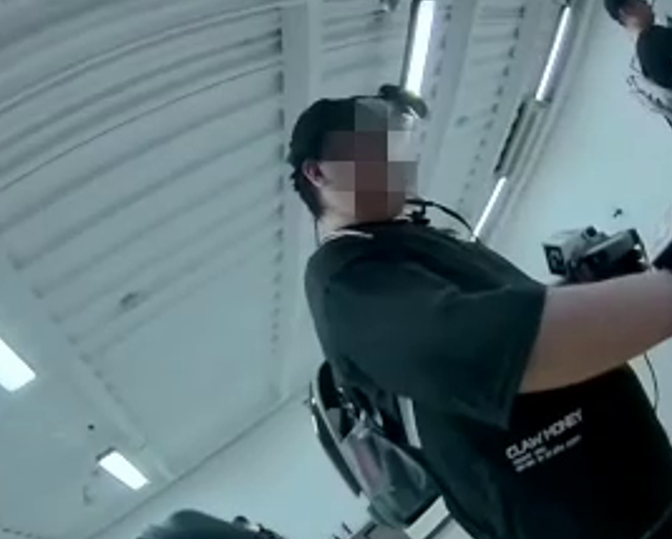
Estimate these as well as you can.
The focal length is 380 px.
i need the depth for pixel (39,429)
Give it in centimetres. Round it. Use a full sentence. In camera coordinates, pixel (39,429) has a depth of 204 cm.
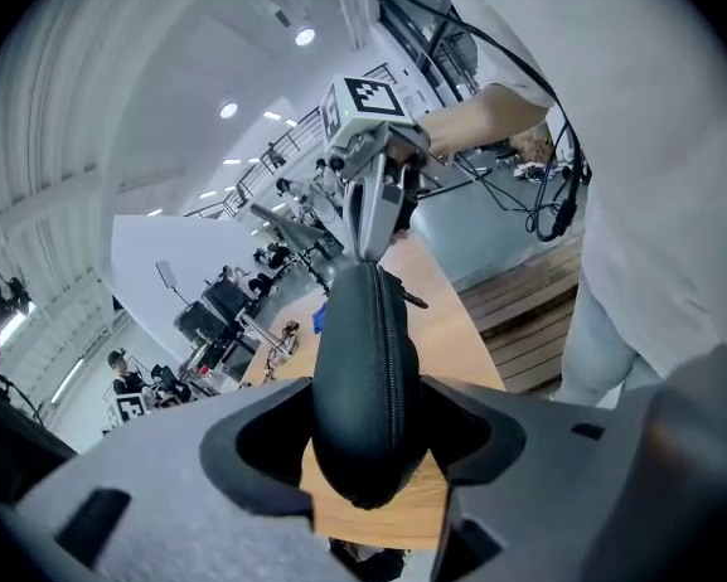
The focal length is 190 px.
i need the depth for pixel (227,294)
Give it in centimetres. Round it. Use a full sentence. In camera coordinates, pixel (227,294) has a depth of 329 cm.
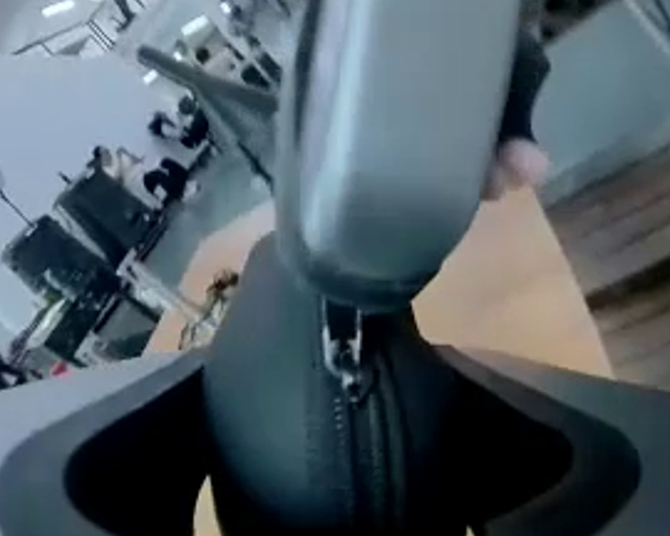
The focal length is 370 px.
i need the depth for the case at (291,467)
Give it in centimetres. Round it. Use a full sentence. In camera coordinates, the case at (291,467) has a depth of 7 cm.
